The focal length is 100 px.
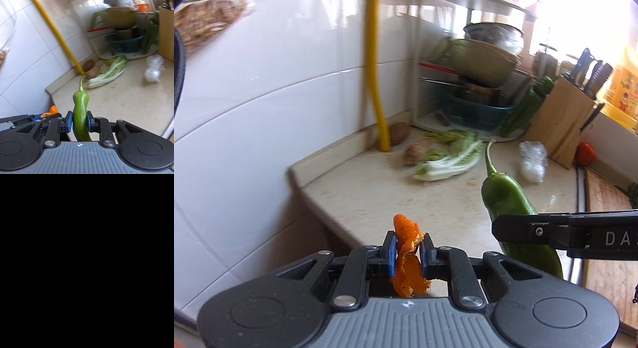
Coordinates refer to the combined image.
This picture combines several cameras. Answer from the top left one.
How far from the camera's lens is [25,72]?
0.383 meters

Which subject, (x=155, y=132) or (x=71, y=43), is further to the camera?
(x=71, y=43)

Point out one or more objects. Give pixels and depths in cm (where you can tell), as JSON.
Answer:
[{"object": "long green pepper", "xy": [80, 114], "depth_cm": 12.5}, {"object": "orange peel", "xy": [53, 110], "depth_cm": 20.9}, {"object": "crumpled clear plastic wrap", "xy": [153, 71]}]

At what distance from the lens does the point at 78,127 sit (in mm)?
116

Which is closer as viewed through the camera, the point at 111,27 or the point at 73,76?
the point at 111,27

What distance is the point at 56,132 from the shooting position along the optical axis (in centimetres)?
6.8

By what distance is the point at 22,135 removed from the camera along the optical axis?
0.182 feet

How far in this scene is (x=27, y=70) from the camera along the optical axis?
0.384 meters

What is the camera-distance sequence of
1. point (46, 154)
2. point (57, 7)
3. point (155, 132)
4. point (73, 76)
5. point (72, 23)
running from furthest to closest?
point (73, 76) > point (72, 23) > point (57, 7) > point (155, 132) > point (46, 154)

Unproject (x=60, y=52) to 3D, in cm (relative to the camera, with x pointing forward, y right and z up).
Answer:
(42.7, -11.7, 15.4)

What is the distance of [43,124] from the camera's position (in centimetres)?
9.0

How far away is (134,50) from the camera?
39.5 centimetres

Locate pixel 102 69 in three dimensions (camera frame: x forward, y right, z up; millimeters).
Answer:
(435, 68, 75)

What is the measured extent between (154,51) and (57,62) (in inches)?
17.60

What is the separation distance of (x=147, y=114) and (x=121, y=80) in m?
0.162

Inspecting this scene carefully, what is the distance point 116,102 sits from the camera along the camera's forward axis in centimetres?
28.8

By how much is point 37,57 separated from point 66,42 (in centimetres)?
14.3

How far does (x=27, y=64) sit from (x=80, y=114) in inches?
14.80
